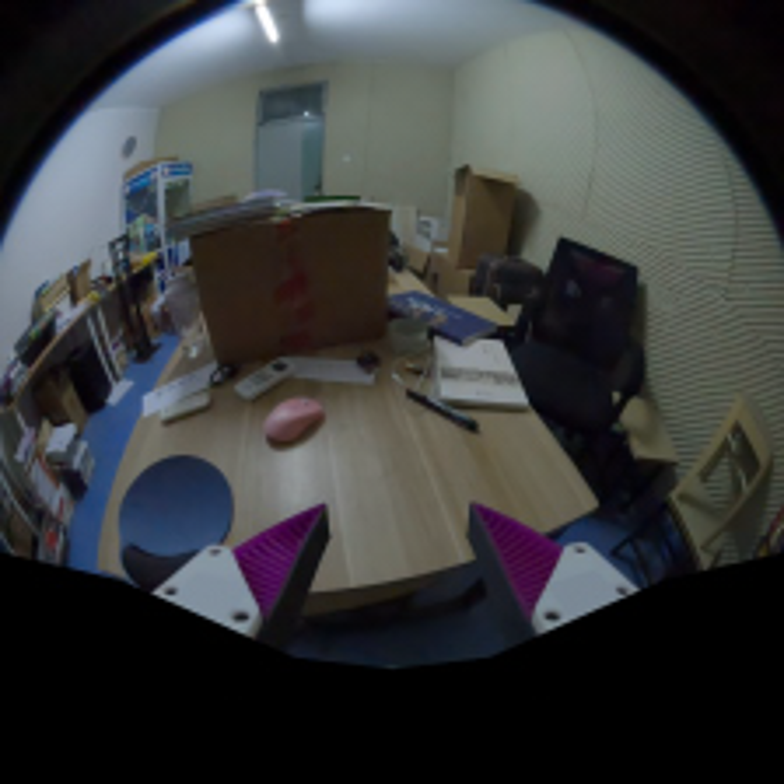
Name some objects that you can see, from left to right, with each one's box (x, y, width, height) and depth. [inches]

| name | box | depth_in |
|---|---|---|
| dark blue round mouse pad | [119, 455, 115, 101] | 13.6 |
| white paper sheet | [144, 364, 73, 52] | 22.2 |
| white remote control | [158, 392, 52, 32] | 20.6 |
| clear plastic container | [164, 266, 39, 91] | 22.8 |
| cardboard box | [192, 206, 196, 158] | 23.4 |
| white remote control | [234, 360, 60, 42] | 23.0 |
| pink computer mouse | [262, 399, 64, 45] | 18.5 |
| white paper sheet | [287, 357, 87, 28] | 25.1 |
| blue book | [388, 290, 109, 56] | 30.6 |
| cardboard box | [424, 252, 52, 46] | 98.5 |
| white book | [434, 336, 94, 74] | 24.3 |
| cardboard box | [448, 164, 70, 106] | 72.8 |
| black office chair | [511, 238, 133, 220] | 50.6 |

